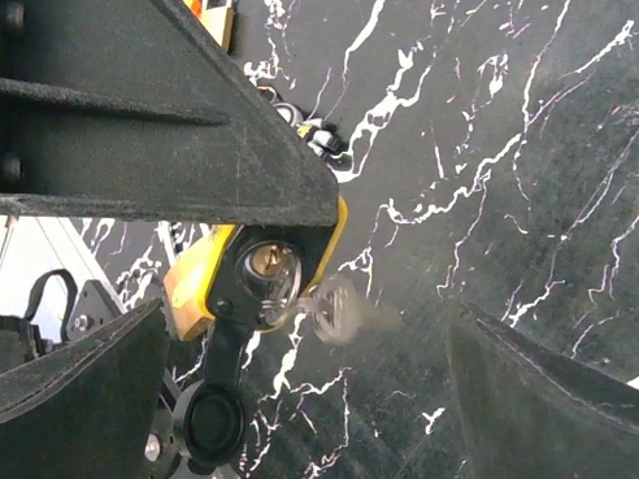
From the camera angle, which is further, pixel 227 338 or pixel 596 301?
pixel 596 301

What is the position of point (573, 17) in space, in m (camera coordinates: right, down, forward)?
(0.111, -0.097, 0.246)

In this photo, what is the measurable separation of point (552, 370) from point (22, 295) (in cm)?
65.6

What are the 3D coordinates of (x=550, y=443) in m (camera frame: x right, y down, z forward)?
(0.035, 0.031, 0.085)

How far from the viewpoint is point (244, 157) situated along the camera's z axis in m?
0.131

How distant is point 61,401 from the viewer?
8.7 cm

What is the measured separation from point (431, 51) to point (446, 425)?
188 millimetres

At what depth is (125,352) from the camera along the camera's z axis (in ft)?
0.378

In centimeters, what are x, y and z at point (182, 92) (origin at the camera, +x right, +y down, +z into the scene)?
(-3.1, -3.3, 12.5)

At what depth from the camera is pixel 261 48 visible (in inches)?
15.15

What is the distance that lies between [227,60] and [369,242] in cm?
19.3

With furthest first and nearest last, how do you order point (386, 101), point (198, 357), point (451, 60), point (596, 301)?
point (198, 357) > point (386, 101) > point (451, 60) > point (596, 301)

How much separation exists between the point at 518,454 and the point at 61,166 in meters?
0.104

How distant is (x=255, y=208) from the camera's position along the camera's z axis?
13.1 centimetres

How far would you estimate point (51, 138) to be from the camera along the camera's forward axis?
0.115 m

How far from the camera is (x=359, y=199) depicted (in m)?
0.317

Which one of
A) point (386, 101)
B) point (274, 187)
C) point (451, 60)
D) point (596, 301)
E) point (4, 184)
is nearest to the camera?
point (4, 184)

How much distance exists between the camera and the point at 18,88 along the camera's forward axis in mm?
105

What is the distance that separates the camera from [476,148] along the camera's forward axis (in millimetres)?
272

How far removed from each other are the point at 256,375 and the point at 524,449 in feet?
0.920

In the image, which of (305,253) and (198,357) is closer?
(305,253)

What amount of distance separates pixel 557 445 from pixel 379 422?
0.732 ft

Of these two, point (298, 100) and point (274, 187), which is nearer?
point (274, 187)
